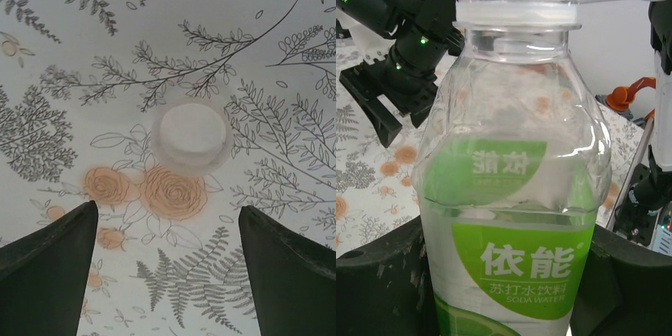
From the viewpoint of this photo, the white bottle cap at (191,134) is 0.172 m away.
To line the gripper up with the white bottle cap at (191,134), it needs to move 0.013 m right.
